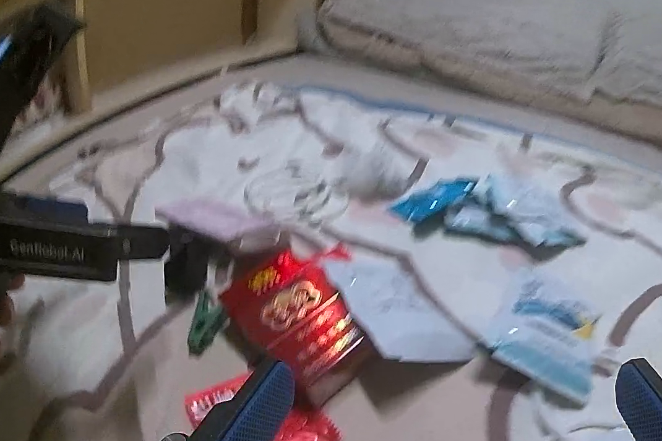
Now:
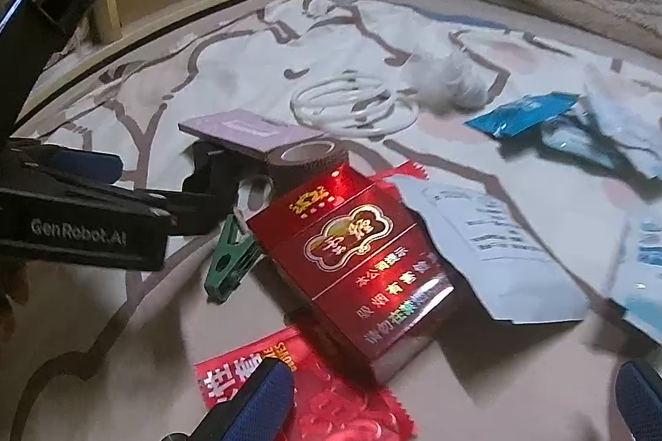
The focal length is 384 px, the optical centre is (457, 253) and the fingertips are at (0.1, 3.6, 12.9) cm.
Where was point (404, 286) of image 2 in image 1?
[329, 338]
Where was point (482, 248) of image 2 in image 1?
[384, 311]
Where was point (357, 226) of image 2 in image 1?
[297, 297]
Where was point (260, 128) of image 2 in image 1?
[221, 216]
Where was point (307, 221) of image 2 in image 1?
[261, 294]
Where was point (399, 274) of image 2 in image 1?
[326, 330]
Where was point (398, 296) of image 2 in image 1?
[325, 345]
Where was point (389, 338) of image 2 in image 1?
[318, 374]
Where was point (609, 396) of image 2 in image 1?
[490, 414]
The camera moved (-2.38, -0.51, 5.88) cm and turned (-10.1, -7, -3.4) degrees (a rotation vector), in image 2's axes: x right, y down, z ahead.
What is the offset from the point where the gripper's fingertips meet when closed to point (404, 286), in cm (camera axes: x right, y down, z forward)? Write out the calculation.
Match in image 1: (329, 338)
Lens distortion: too large to triangulate
Estimated depth ≈ 13.1 cm
Right of the camera = (x − centre x) × depth / focal length = (404 − 457) × 13.1 / 384 = -1.8 cm
Down from the camera = (y − centre y) × depth / focal length = (286 − 253) × 13.1 / 384 = 1.1 cm
From the fingertips = (right, down, depth) − fingertips = (-1.8, 1.1, 13.1) − (0.1, 3.6, 12.9) = (-1.9, -2.5, 0.2) cm
Between the fingers? no
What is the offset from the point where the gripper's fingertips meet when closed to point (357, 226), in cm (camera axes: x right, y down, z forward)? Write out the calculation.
Match in image 1: (297, 297)
Lens distortion: small
Corrected for the turn = (297, 297) rotated by (10.1, 7, 3.4) degrees = (350, 221)
Disparity in x = 350 − 357 = -7 px, too small to triangulate
Estimated depth ≈ 14.6 cm
Right of the camera = (x − centre x) × depth / focal length = (357 − 457) × 14.6 / 384 = -3.8 cm
Down from the camera = (y − centre y) × depth / focal length = (226 − 253) × 14.6 / 384 = -1.0 cm
From the fingertips = (right, down, depth) − fingertips = (-3.8, -1.0, 14.6) − (0.1, 3.6, 12.9) = (-3.9, -4.6, 1.7) cm
Between the fingers? no
